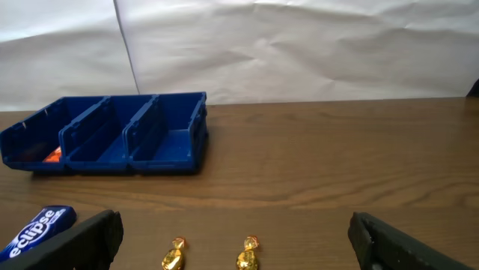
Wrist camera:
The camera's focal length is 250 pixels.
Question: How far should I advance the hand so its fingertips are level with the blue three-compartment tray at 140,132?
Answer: Around 27.2 cm

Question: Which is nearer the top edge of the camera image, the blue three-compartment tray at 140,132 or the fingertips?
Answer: The blue three-compartment tray at 140,132

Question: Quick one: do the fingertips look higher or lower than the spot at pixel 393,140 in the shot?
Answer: Lower

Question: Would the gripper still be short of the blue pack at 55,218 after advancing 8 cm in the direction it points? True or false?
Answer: True

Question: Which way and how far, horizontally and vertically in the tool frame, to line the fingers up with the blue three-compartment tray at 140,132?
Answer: Left: 16.2 cm, down: 10.5 cm

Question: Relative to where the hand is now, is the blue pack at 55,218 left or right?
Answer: Left

